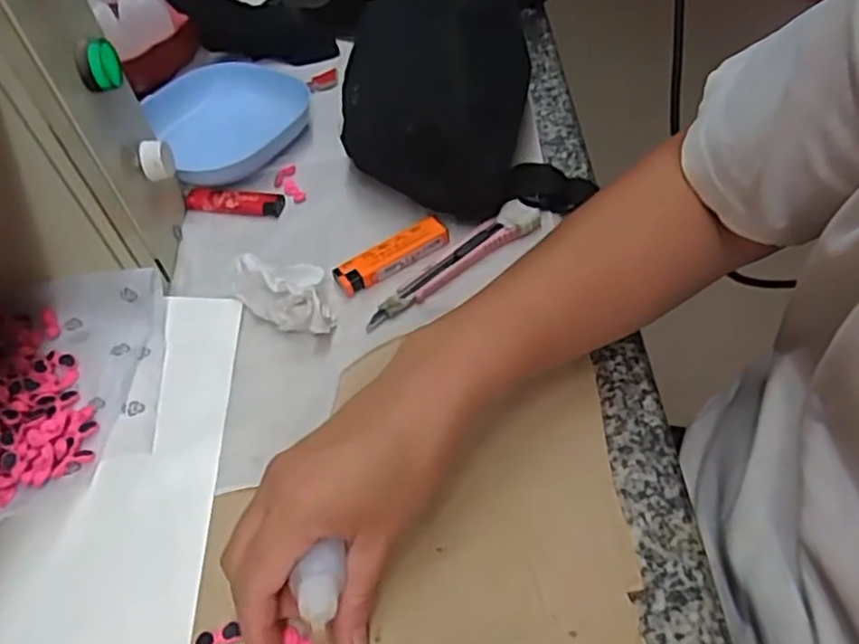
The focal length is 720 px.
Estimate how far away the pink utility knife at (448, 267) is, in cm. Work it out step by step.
Edge pixels: (369, 321), (540, 212)
Actual size across the line of sight ~ 13.4 cm
Apparent size = sqrt((540 - 369)**2 + (321 - 212)**2) = 203 px
Distance from the camera = focal length * actual size / apparent size = 720 * 13.4 / 203 = 47.5 cm
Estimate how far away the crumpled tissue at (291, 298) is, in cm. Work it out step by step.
Edge pixels: (233, 284), (336, 303)
Actual size across the line of sight ~ 6.8 cm
Apparent size = sqrt((336 - 233)**2 + (303 - 284)**2) = 105 px
Distance from the camera = focal length * actual size / apparent size = 720 * 6.8 / 105 = 46.6 cm
